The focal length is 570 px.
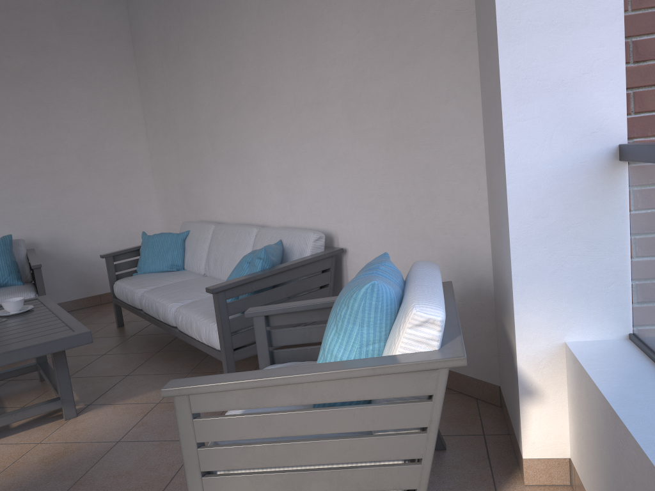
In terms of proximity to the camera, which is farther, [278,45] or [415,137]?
[278,45]

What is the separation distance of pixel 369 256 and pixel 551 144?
1458 mm

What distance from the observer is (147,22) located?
507cm

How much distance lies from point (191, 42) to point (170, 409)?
2.87 m

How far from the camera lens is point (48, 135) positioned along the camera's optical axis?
5.11m

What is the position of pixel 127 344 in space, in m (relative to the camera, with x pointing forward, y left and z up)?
(4.04, 1.42, -0.71)

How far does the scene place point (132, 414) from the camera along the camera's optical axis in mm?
2834

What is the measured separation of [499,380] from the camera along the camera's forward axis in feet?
8.08

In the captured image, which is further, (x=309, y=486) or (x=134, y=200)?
(x=134, y=200)

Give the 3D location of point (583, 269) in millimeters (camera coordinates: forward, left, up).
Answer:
(1757, -793, -74)

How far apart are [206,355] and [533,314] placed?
92.9 inches

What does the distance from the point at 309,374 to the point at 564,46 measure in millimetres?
1192

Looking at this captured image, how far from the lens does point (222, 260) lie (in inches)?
153

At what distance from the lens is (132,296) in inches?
159

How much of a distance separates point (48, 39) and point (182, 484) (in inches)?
175

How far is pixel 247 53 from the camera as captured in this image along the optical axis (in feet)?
12.2

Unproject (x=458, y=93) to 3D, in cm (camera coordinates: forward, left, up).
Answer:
(236, -55, 64)

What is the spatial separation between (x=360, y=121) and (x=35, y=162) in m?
3.52

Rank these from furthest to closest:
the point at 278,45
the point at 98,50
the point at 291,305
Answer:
1. the point at 98,50
2. the point at 278,45
3. the point at 291,305

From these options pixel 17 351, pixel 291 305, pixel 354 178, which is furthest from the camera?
pixel 354 178

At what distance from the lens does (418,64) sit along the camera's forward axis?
2.52 metres

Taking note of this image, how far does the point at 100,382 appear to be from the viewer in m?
3.34

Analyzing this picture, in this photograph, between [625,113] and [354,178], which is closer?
[625,113]
